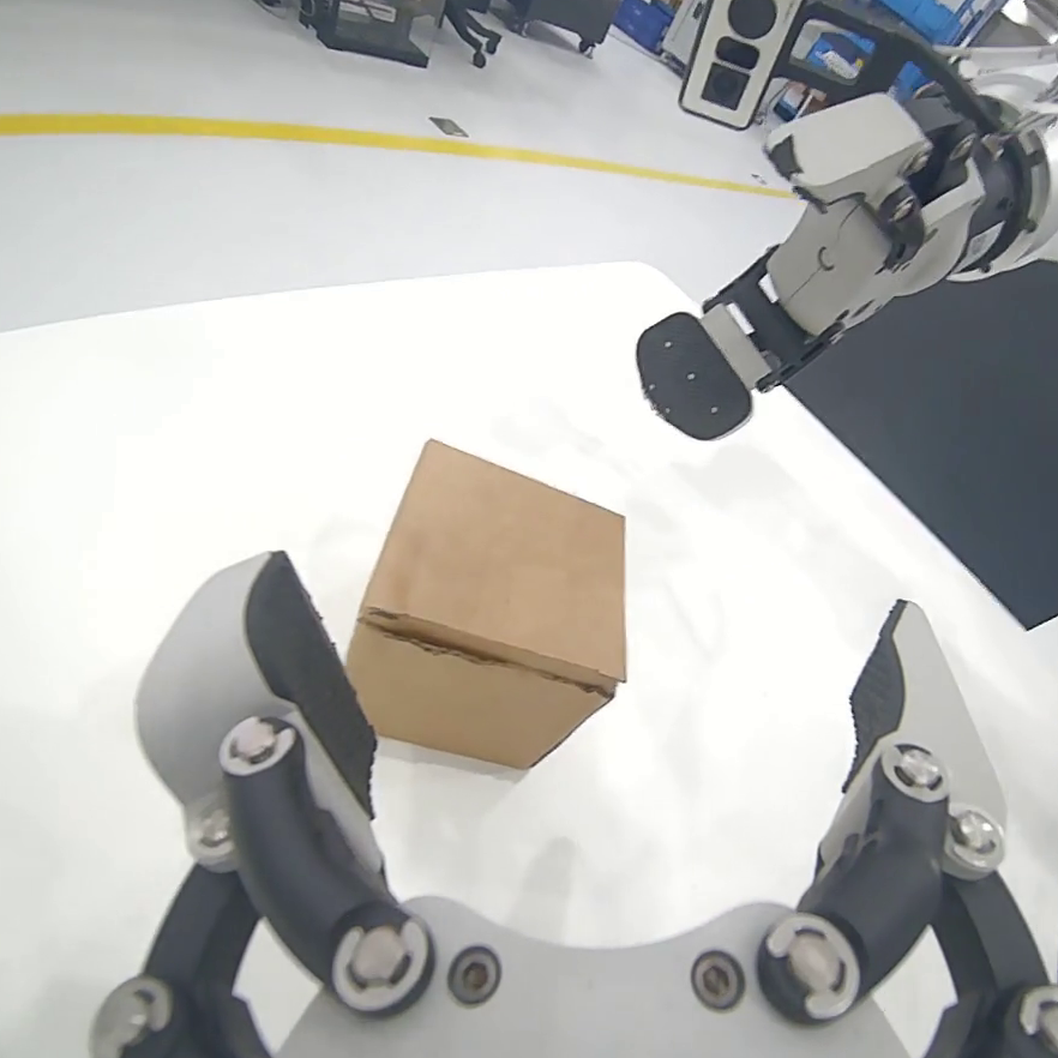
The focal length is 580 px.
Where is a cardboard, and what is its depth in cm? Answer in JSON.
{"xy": [490, 633], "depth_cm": 16.7}
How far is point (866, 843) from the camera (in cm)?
7.3
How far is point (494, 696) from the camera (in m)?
0.188
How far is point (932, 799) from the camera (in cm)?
7.8
